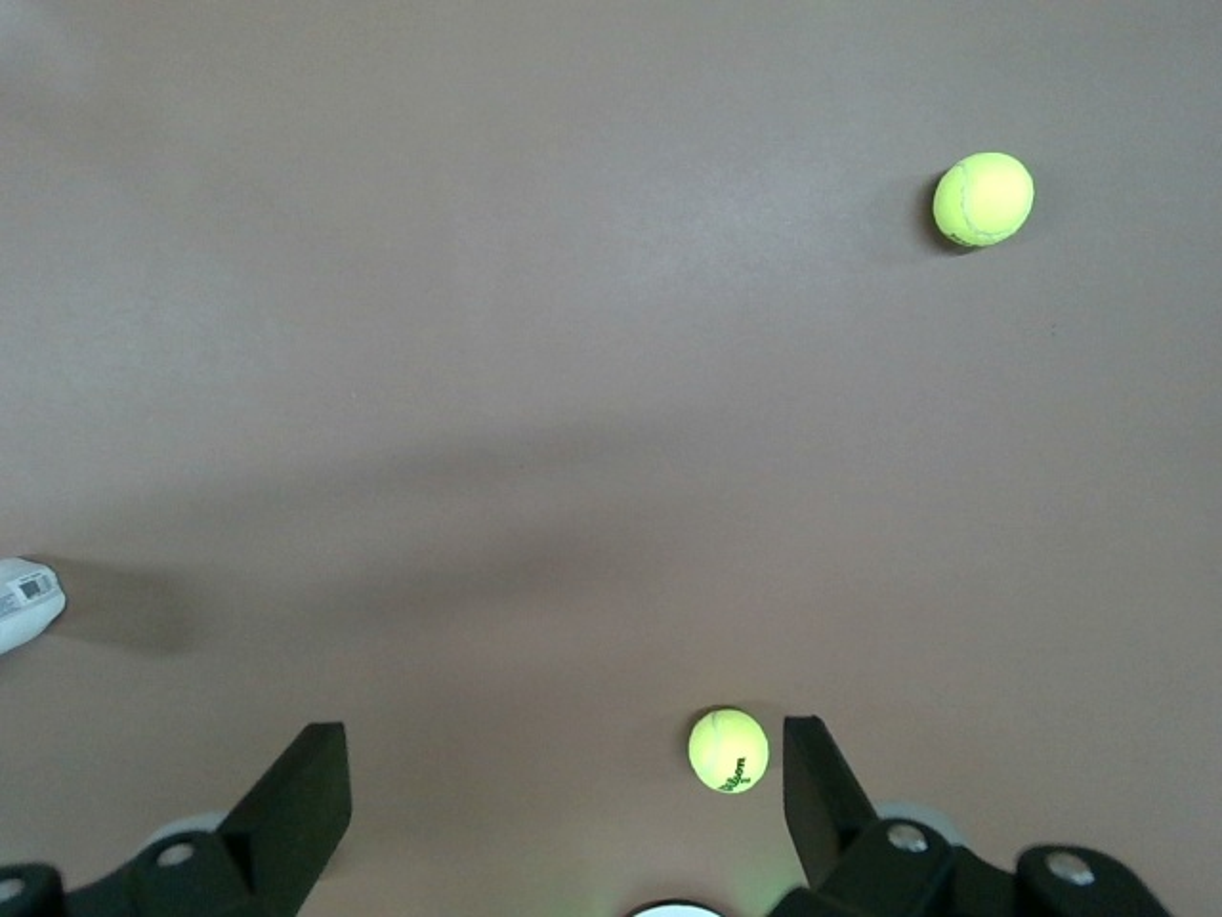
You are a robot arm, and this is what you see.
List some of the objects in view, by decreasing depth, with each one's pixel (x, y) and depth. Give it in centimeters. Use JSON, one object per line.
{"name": "white plastic object", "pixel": [31, 595], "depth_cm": 61.4}
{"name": "yellow tennis ball", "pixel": [728, 747], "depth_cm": 61.2}
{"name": "yellow tennis ball", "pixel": [984, 199], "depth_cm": 52.0}

